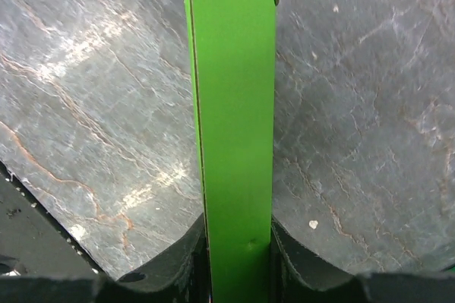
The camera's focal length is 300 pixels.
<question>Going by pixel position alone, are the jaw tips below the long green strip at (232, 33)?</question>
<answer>Yes.</answer>
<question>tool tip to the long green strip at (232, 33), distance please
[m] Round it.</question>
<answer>0.09 meters away.</answer>
